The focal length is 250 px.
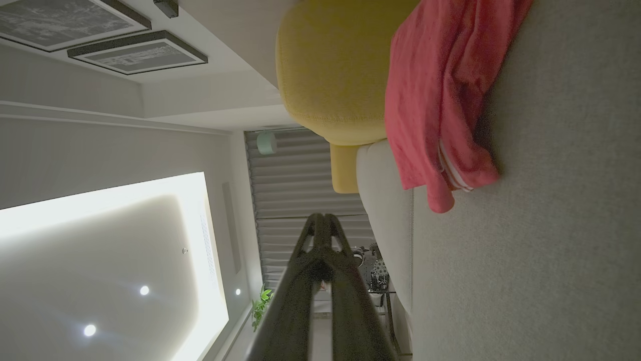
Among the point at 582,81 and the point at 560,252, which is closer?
the point at 582,81

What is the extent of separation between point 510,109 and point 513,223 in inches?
2.94

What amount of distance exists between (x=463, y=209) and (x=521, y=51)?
120 mm

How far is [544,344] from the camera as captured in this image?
0.15 m

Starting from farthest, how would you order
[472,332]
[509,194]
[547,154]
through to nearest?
1. [472,332]
2. [509,194]
3. [547,154]

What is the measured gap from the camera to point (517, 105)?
0.488 ft

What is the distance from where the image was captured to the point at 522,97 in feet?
0.47

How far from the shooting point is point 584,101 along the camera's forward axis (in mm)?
112

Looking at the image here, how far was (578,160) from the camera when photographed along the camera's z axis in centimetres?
11.9

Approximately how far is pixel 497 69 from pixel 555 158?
74 mm

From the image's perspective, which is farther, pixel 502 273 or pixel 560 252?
pixel 502 273

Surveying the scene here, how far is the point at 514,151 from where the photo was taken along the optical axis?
0.510 feet

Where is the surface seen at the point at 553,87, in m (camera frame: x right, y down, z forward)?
(0.122, -0.059, 0.125)

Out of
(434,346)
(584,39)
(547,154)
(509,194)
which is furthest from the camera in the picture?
(434,346)

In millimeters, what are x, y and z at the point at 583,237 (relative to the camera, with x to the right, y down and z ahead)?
(135, 19, 122)

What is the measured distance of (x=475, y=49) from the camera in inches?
6.64

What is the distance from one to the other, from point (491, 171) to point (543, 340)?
11.4 cm

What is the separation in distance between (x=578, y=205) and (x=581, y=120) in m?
0.04

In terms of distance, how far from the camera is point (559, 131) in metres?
0.13

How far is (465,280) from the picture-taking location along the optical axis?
22.1cm

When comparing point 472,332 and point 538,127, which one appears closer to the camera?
point 538,127

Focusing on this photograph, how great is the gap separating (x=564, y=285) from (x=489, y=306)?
0.07m

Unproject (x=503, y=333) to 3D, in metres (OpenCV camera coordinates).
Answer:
(0.138, 0.101, 0.182)
